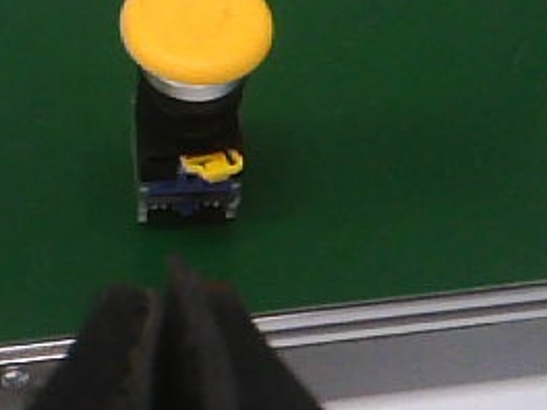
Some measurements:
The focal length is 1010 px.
The image puts pixel (284, 13) at a depth of 0.352 m.
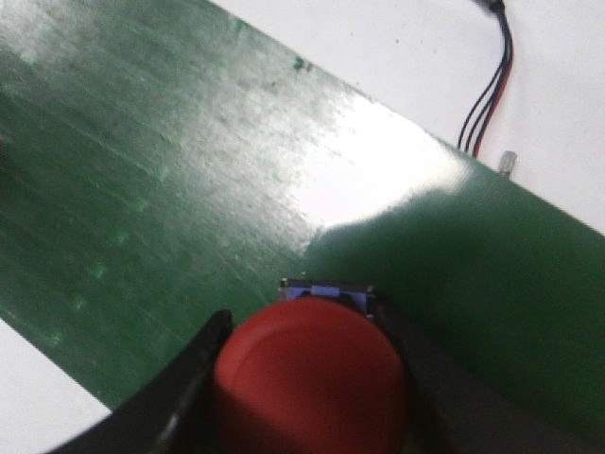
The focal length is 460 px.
The image puts pixel (283, 284) at a depth of 0.116 m.
